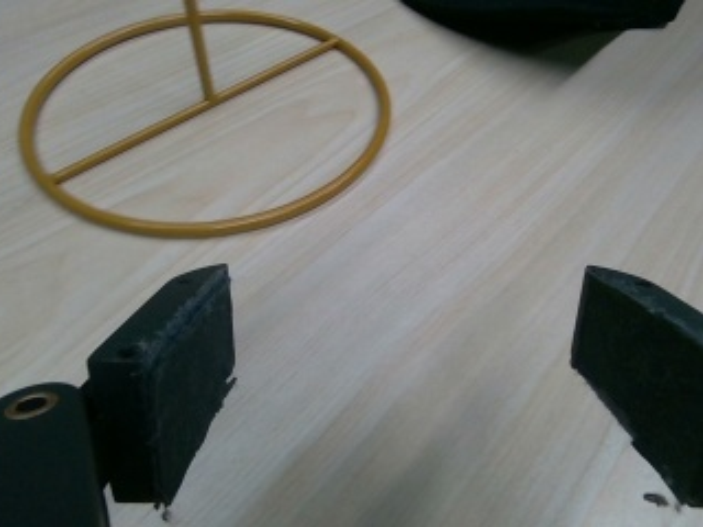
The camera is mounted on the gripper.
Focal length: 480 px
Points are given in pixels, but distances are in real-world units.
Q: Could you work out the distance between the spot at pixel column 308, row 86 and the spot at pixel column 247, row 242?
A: Between the spot at pixel column 308, row 86 and the spot at pixel column 247, row 242, the distance is 9.8 centimeters.
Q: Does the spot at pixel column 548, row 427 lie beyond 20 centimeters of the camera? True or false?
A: false
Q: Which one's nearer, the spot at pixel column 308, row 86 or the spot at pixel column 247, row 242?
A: Of the spot at pixel column 308, row 86 and the spot at pixel column 247, row 242, the one in front from the camera's view is the spot at pixel column 247, row 242.
